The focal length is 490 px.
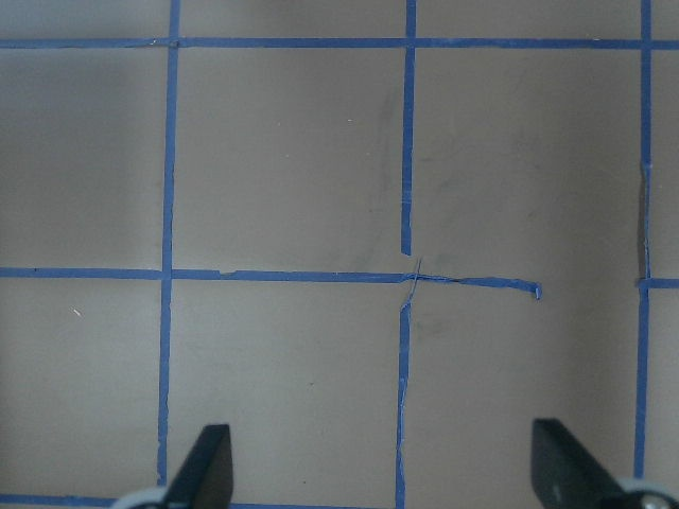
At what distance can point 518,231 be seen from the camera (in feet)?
1.594

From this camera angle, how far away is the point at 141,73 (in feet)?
1.634

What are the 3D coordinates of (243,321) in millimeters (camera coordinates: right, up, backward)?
(-98, -65, -494)

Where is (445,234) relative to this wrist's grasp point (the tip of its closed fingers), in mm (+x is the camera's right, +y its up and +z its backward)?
(91, 80, -328)

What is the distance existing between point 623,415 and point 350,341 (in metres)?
0.277

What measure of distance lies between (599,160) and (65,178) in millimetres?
536

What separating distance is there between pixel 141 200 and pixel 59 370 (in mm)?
192

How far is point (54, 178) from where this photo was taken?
0.501m

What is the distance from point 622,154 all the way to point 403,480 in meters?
0.388

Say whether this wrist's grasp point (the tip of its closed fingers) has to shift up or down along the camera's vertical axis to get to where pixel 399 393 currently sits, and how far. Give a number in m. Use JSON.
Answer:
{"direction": "down", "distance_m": 0.078}

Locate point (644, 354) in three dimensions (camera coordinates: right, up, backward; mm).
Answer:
(298, -96, -481)

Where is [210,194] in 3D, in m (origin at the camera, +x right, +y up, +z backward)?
(-0.131, 0.063, -0.496)

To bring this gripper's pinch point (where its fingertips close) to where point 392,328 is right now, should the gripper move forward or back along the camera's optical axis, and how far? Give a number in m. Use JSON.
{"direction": "forward", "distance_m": 0.329}

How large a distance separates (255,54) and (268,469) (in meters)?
0.417

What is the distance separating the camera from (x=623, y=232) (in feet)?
1.583

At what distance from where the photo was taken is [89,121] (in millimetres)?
500

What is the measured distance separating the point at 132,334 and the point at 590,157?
19.28 inches

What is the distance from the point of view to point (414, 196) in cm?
48.9

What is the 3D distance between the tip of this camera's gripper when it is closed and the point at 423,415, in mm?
349

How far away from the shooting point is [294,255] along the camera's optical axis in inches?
19.41

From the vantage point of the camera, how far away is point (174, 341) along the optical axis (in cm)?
49.6

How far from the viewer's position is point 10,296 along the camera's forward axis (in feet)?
1.647
